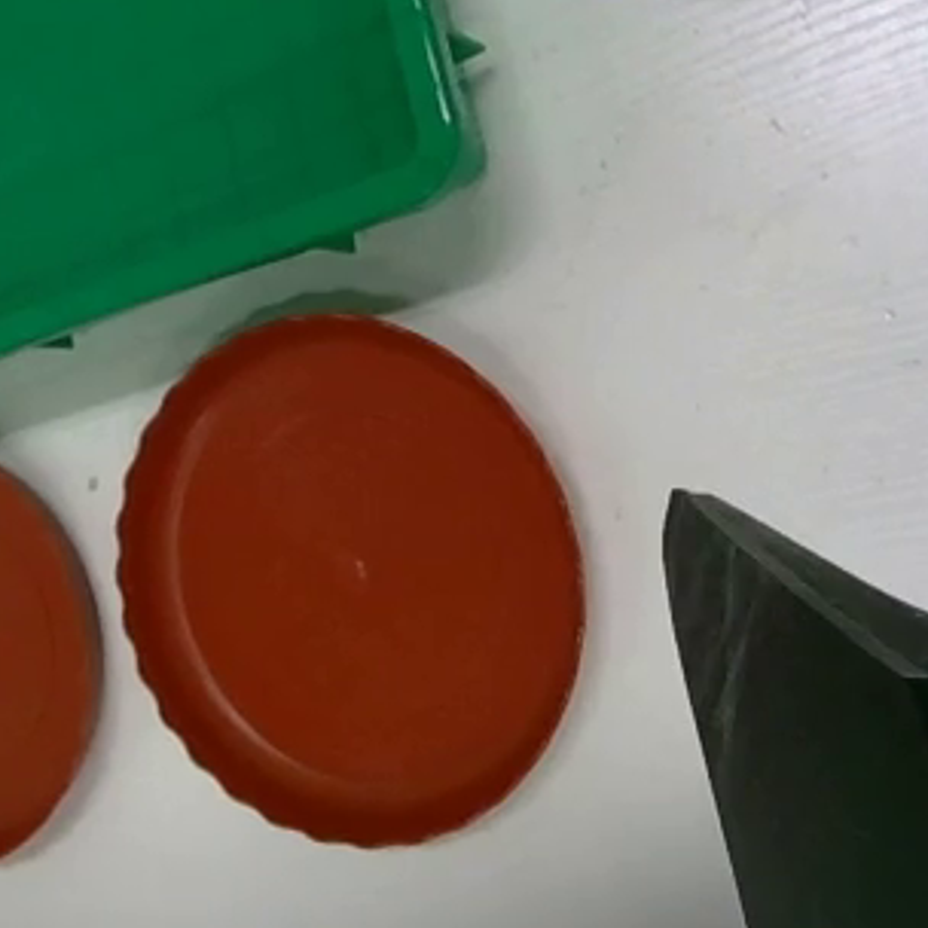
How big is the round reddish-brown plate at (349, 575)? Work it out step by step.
Physical span ~ 17.3 cm
Edges: (351, 319), (351, 841)
Apparent span = 841 - 319 = 522 px
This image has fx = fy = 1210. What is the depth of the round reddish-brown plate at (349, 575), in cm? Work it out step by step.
Distance from the camera = focal length * physical span / apparent span = 1210 * 17.3 / 522 = 40.1 cm
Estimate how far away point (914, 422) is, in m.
0.32
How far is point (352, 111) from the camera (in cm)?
39.8
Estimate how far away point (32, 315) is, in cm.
39.0
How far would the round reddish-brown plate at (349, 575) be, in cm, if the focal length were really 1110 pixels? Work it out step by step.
Distance from the camera = focal length * physical span / apparent span = 1110 * 17.3 / 522 = 36.8 cm
